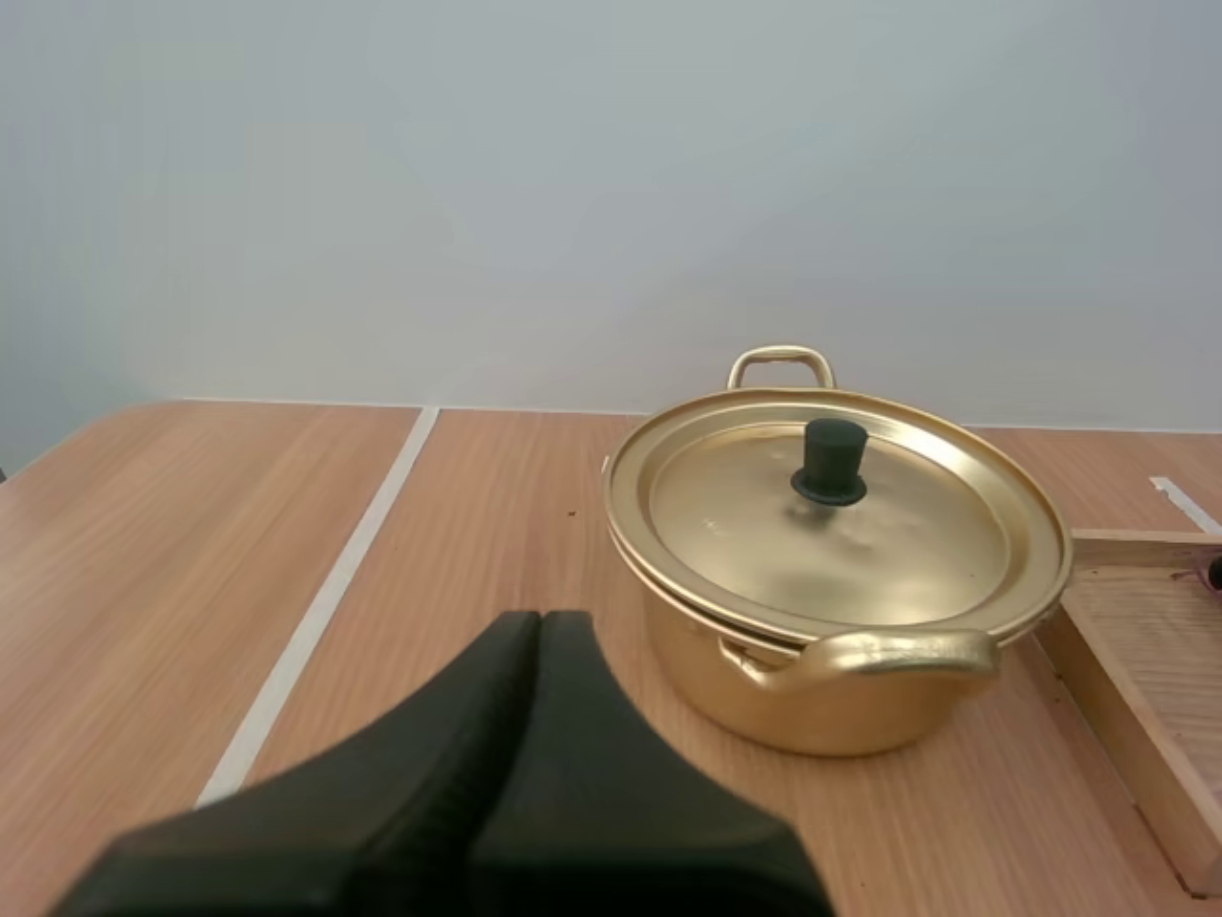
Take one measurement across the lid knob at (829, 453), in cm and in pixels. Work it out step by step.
Real span ≈ 3.2 cm
Opposite edges: (828, 505), (831, 419)
Apparent span = √((831 − 828)² + (505 − 419)²) = 86 px
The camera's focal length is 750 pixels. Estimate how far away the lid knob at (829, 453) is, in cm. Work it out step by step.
Distance from the camera = focal length × real span / apparent span = 750 × 3.2 / 86 = 27.9 cm
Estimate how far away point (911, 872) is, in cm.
23.2
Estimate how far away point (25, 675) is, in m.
0.294
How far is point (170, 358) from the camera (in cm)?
49.7
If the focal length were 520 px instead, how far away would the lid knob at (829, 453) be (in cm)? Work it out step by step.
Distance from the camera = focal length × real span / apparent span = 520 × 3.2 / 86 = 19.3 cm
